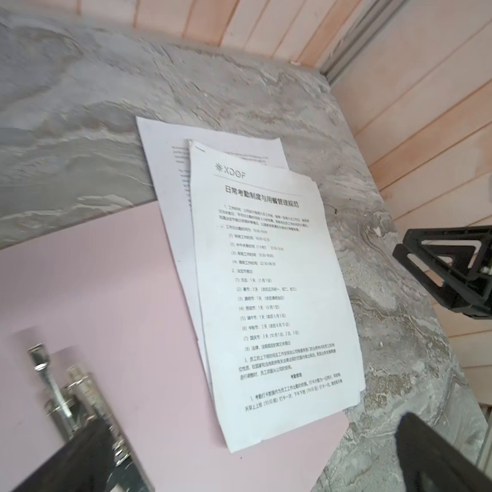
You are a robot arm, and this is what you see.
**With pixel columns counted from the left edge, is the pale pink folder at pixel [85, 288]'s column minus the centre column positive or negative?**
negative

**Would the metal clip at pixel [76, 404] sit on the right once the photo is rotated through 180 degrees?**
yes

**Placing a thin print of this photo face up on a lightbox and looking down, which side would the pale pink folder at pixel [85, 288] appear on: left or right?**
left

